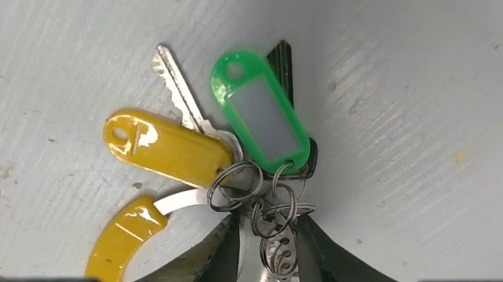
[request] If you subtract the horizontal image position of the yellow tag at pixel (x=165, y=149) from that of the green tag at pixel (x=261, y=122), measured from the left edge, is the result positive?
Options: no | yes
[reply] yes
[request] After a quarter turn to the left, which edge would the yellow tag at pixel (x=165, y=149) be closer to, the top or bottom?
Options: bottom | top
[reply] bottom
